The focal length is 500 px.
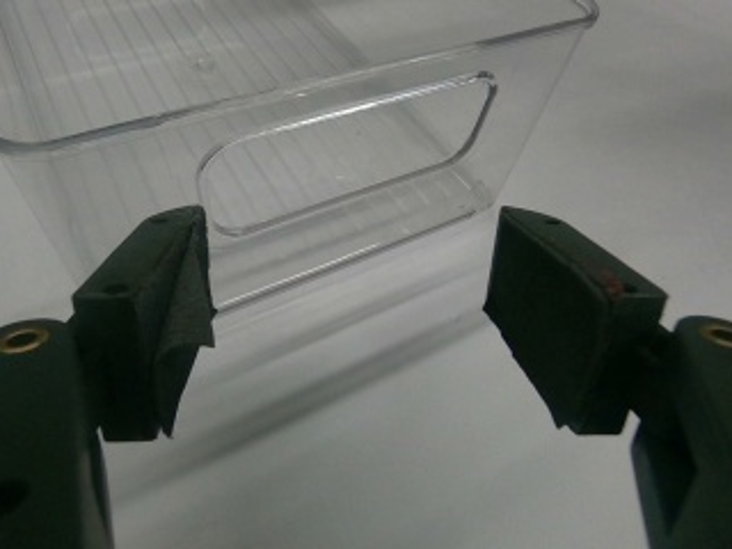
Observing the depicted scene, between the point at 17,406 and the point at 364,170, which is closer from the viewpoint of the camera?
the point at 17,406

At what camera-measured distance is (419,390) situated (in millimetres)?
158

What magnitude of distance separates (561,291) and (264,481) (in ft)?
0.31

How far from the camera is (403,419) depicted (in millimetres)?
151

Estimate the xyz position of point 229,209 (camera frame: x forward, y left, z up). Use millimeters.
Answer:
(184, 51, 25)

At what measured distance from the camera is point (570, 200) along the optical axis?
0.718 ft

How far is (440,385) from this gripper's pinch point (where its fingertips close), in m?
0.07

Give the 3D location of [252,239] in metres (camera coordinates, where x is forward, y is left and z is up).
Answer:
(0.178, 0.041, 0.013)

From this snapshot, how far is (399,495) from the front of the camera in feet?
0.46

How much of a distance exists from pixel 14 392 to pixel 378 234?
142 millimetres

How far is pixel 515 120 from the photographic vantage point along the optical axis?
0.16m

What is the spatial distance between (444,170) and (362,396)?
0.11 metres

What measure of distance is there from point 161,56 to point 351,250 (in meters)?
0.14

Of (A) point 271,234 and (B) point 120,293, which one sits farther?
(A) point 271,234

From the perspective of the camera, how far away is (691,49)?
0.31 m

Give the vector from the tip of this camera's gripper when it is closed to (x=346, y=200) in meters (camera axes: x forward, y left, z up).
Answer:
(0.089, 0.004, 0.025)

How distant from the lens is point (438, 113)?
23.9 centimetres

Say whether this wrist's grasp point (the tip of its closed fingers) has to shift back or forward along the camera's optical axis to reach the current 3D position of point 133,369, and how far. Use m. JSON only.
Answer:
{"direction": "back", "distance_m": 0.034}

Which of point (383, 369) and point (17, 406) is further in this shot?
point (383, 369)

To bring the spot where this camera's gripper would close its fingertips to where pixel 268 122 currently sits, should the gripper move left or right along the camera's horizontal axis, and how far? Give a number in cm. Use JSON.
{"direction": "left", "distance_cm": 1.8}

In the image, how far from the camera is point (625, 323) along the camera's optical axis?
0.08m

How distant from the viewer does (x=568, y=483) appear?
0.488 ft

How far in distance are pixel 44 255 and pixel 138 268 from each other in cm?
11.2

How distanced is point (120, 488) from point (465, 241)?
0.468 ft

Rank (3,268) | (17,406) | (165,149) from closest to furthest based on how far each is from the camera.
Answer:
1. (17,406)
2. (165,149)
3. (3,268)

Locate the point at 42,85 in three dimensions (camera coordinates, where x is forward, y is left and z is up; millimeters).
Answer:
(208, 144, 84)

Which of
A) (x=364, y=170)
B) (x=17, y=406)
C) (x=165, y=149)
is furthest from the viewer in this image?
(x=364, y=170)
